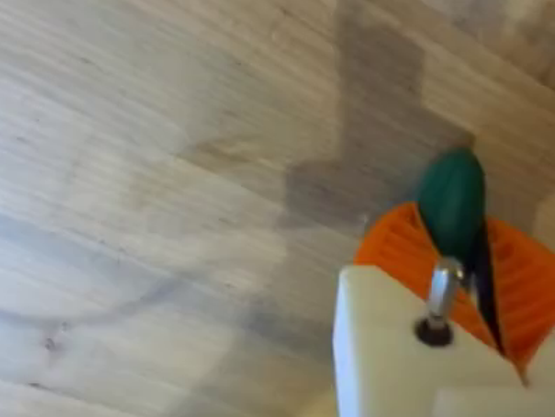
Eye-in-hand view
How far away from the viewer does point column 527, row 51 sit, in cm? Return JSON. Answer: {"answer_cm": 17.7}
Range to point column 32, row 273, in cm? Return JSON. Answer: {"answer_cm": 21.7}
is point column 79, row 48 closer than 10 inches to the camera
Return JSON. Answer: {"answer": true}
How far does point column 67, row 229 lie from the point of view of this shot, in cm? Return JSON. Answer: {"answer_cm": 20.7}
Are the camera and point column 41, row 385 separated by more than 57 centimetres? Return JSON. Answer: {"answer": false}
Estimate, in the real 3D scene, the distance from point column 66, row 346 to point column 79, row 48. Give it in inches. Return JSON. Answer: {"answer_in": 5.2}
